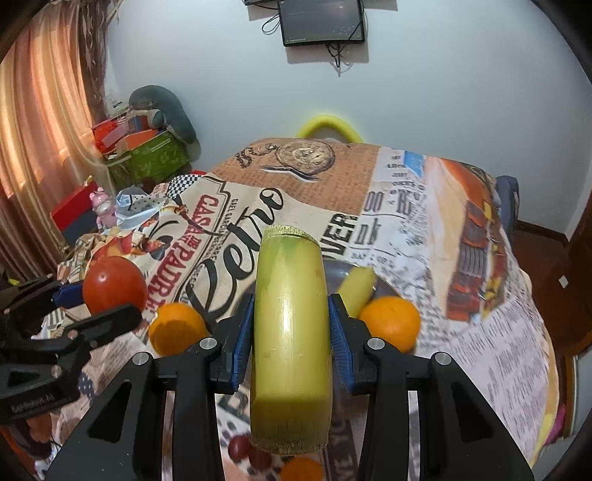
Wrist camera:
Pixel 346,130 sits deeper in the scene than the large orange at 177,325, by 86 cm.
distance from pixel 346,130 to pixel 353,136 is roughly 5 cm
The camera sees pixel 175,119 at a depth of 116 cm.
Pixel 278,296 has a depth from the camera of 10 cm.
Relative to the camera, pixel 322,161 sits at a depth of 46 cm.
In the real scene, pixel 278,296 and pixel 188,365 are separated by 5 cm, point to point.
